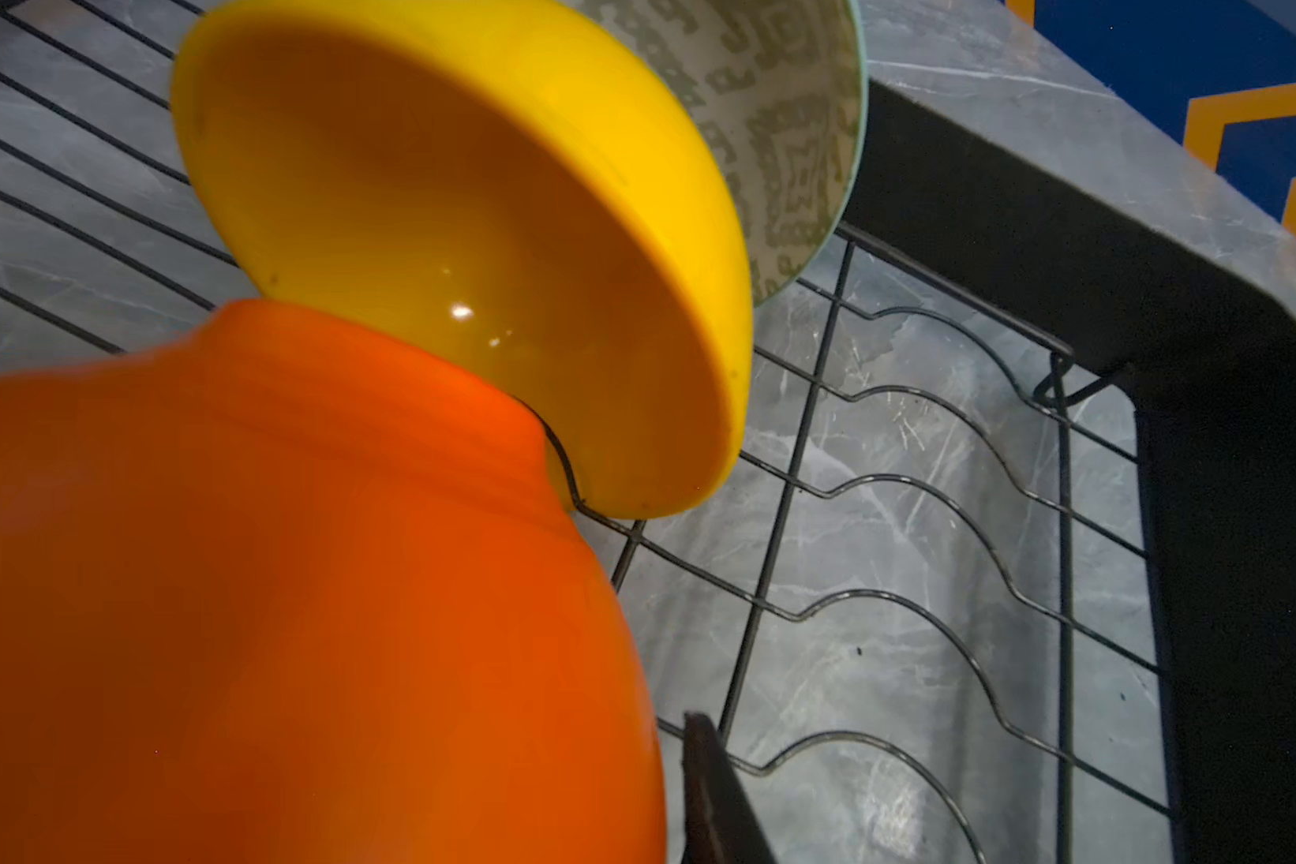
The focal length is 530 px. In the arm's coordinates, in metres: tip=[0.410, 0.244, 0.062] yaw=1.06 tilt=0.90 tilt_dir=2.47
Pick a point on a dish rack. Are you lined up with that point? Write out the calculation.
Dish rack: at (1188, 340)
Spot straight below the gripper: (607, 729)
Error right in the image ≈ 0.200 m
Error up in the image ≈ 0.119 m
Image right, in the arm's axes = (cos(yaw), sin(yaw)) = (cos(1.06), sin(1.06)) = (0.489, 0.872)
Image up, in the arm's axes = (-sin(yaw), cos(yaw)) = (-0.872, 0.489)
Move = error right * image right + error up * image up = 0.200 * (0.489, 0.872) + 0.119 * (-0.872, 0.489) = (-0.006, 0.233) m
New position = tip + move = (0.410, 0.244) + (-0.006, 0.233) = (0.404, 0.477) m
Length of the move = sqrt((-0.006)^2 + 0.233^2) = 0.233 m
Lined up (within 0.02 m)? 0.233 >= 0.02, so no
